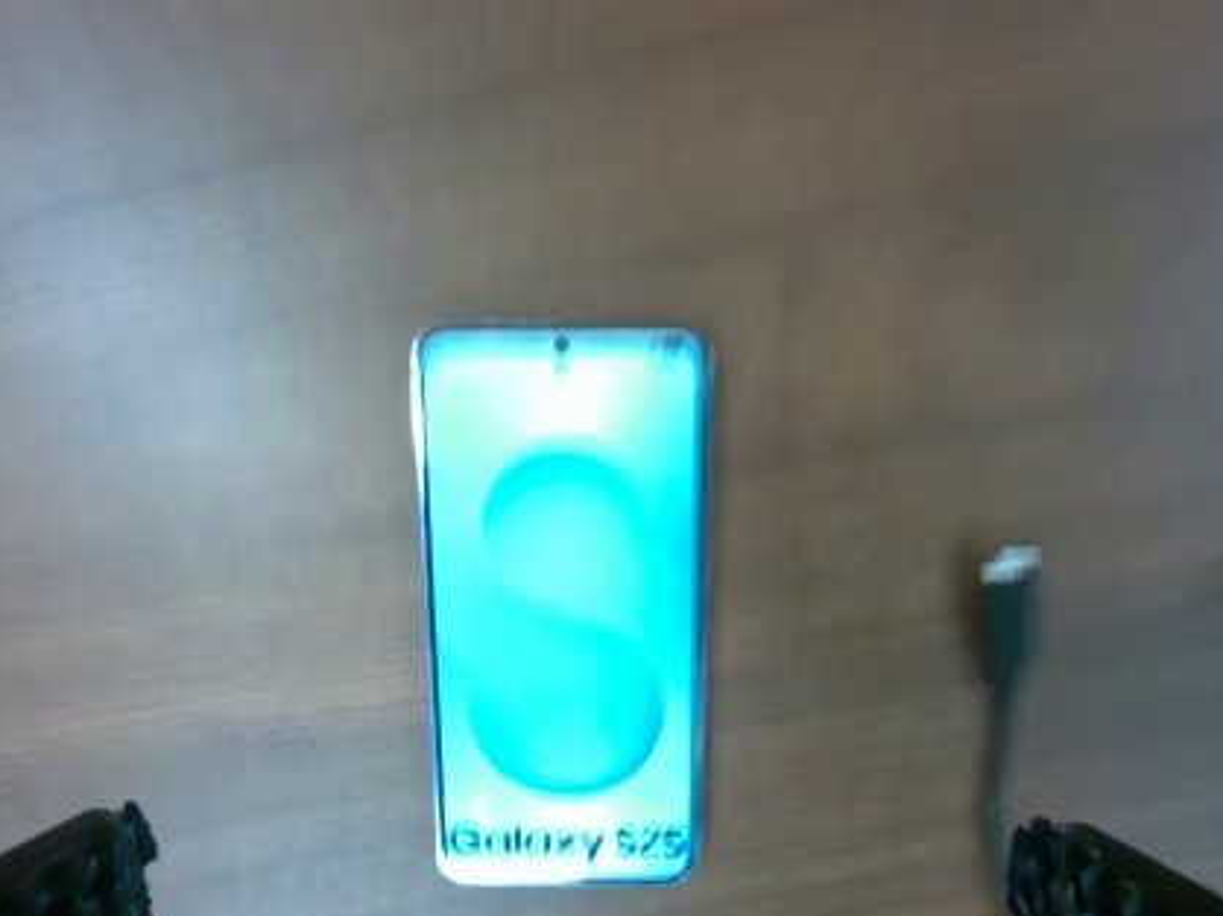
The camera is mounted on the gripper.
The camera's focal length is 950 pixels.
Q: In this image, is the phone narrower than 0.1 m?
A: yes
Q: Guess how far the phone is from the lens. (Unit: m)
A: 0.226
Q: how long is the phone
(Unit: m)
A: 0.146
